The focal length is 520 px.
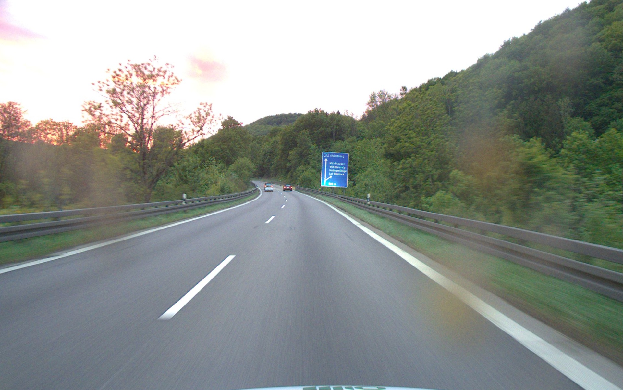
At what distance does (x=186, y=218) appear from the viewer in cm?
2799

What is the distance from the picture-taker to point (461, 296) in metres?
7.82

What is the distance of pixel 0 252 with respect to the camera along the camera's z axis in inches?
443

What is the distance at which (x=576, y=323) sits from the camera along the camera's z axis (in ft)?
18.9

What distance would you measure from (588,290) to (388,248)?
304 inches

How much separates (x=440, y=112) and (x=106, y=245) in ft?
102

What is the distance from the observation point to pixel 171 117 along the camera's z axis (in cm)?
5042

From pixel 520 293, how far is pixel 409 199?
3439 cm

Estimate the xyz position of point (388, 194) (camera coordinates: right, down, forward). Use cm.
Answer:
(739, 24, 5380)

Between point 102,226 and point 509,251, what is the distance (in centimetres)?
1299

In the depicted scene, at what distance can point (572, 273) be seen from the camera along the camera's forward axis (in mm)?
7084

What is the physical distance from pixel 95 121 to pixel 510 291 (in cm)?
4826

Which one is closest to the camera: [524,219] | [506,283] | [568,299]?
[568,299]

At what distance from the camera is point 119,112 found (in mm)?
50482

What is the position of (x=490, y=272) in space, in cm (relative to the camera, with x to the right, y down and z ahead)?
(279, 124, 843)

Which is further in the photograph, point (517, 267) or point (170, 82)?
point (170, 82)

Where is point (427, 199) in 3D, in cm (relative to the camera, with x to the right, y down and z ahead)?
(776, 49, 3671)

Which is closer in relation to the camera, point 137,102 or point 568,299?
point 568,299

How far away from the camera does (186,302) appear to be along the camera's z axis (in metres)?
7.30

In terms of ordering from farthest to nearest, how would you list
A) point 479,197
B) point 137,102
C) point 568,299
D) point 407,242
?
point 137,102
point 479,197
point 407,242
point 568,299

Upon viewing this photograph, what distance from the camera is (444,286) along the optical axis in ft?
28.0

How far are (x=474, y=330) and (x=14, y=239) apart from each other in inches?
406

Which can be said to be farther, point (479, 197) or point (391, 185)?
point (391, 185)
